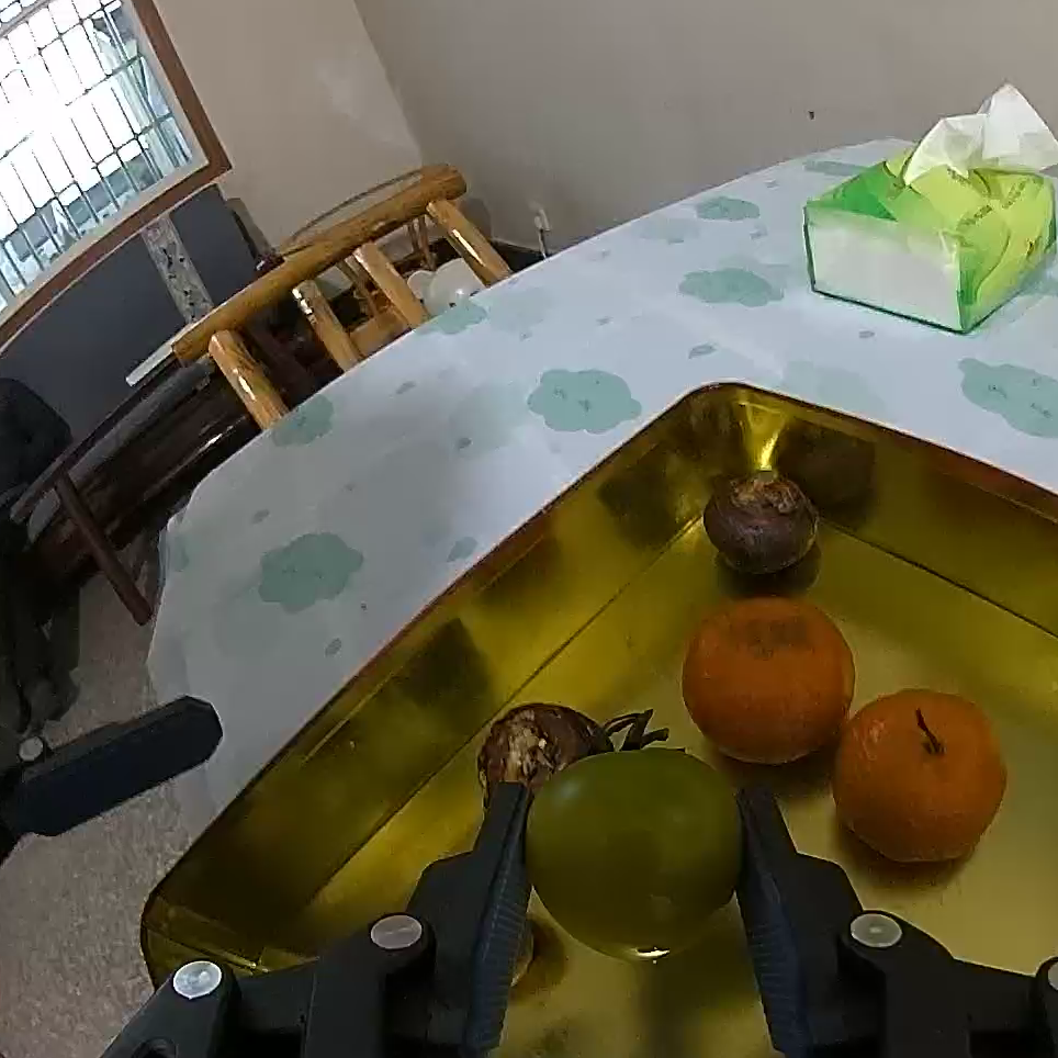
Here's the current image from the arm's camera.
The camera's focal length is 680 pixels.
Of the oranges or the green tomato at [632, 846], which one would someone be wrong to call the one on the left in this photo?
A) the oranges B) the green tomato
A
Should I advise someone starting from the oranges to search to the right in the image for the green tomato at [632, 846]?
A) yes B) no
B
